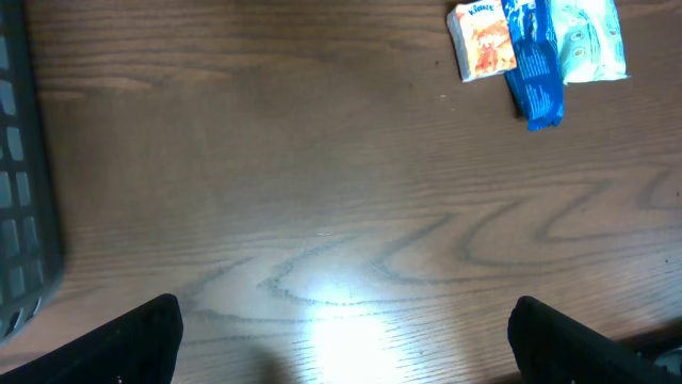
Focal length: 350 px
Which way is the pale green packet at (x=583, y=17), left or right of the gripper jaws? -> right
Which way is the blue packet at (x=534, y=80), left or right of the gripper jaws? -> right
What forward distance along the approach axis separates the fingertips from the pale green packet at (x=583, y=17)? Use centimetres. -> 34.9
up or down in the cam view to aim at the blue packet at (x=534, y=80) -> up
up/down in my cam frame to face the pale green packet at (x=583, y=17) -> up
